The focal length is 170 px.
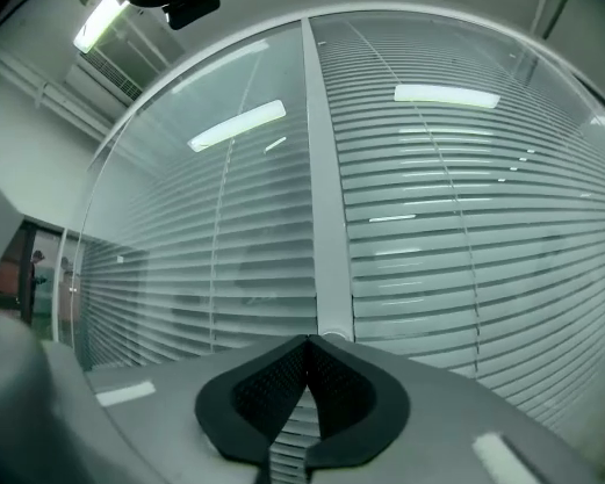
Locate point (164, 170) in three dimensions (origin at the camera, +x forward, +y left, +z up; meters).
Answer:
(0.371, 0.349, 0.186)

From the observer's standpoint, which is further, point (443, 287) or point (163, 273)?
point (163, 273)

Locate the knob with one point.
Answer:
(335,338)

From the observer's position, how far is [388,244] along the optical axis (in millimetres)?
178

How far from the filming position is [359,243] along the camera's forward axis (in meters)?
0.190

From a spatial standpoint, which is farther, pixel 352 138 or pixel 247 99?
pixel 247 99

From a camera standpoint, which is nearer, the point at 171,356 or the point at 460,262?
the point at 460,262

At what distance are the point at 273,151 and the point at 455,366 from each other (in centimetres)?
37.3

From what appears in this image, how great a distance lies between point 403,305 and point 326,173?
7.01 inches

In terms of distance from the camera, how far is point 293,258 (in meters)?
0.216

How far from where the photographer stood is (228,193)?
0.889 ft

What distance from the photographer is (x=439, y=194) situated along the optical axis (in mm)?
170

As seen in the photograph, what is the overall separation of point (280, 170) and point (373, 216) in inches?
5.86

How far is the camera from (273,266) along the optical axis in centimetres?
22.2

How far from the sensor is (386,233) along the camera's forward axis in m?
0.181

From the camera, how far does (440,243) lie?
159 mm

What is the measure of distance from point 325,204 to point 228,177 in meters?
0.184

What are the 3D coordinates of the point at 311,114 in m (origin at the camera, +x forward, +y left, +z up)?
(0.245, -0.012, 0.200)

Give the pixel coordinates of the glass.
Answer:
(446, 96)
